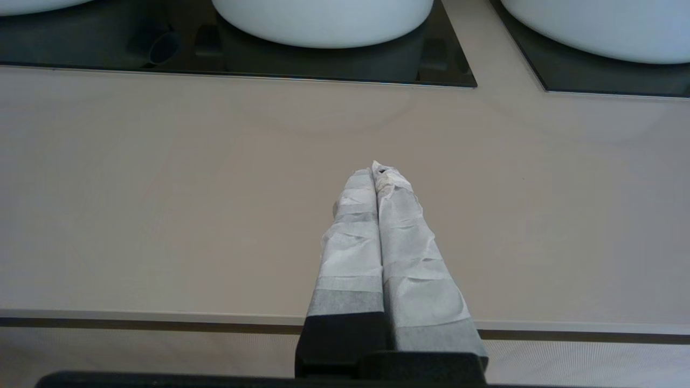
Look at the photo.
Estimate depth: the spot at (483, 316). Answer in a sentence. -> The range from the camera to the spot at (483, 316) is 231 mm.
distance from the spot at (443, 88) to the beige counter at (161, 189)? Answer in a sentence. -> The actual distance between the spot at (443, 88) and the beige counter at (161, 189) is close to 305 mm.
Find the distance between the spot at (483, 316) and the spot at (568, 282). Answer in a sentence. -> The vector from the spot at (483, 316) to the spot at (568, 282) has a length of 74 mm.
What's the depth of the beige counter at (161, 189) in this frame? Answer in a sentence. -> The camera depth at the beige counter at (161, 189) is 287 mm.
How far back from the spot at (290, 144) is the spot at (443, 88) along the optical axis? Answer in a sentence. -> The range offset of the spot at (443, 88) beyond the spot at (290, 144) is 65 mm.
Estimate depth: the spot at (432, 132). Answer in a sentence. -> The spot at (432, 132) sits 345 mm from the camera.
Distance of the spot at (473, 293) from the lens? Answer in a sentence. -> From the lens, the spot at (473, 293) is about 241 mm away.
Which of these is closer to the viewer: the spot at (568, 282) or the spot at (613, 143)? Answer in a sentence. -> Weighing the spot at (568, 282) against the spot at (613, 143) for camera distance, the nearer is the spot at (568, 282).
